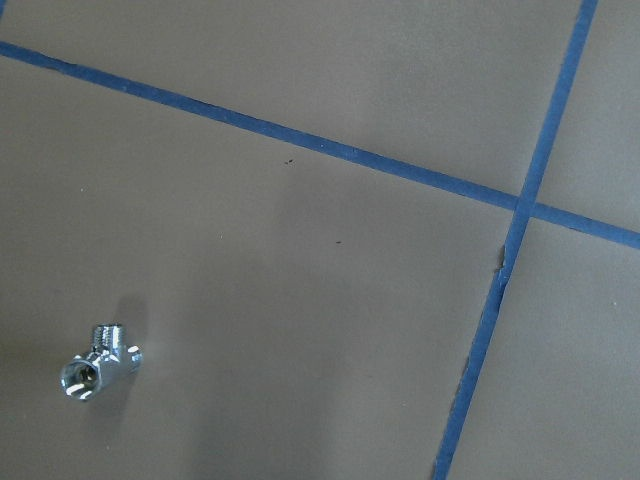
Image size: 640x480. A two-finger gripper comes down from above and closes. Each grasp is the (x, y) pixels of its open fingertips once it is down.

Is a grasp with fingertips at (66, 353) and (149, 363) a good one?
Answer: Yes

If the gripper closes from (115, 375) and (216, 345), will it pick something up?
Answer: No

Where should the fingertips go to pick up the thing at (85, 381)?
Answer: [[72, 356], [139, 354]]

